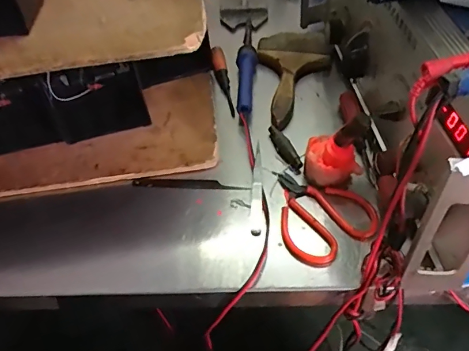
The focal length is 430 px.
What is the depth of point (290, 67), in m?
0.53
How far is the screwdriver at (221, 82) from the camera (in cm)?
55.2
